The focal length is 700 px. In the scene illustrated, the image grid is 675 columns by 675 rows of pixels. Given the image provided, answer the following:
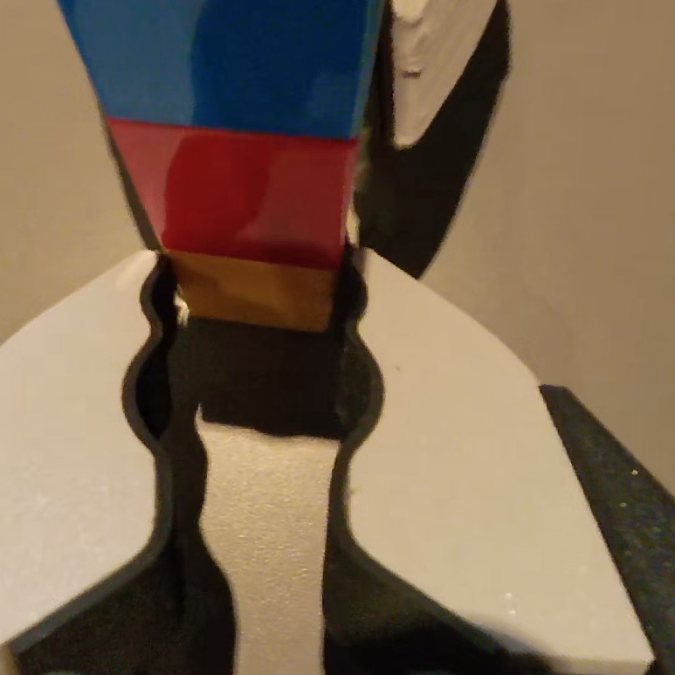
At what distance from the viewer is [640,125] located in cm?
17.7

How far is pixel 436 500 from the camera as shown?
81 mm

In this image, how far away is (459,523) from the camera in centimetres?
7.9

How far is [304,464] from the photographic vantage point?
14.9cm

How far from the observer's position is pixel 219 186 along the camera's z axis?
9.5 centimetres

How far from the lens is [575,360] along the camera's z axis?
16.0cm

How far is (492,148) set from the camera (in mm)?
173

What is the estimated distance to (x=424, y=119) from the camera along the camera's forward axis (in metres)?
0.111

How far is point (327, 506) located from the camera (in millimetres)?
146
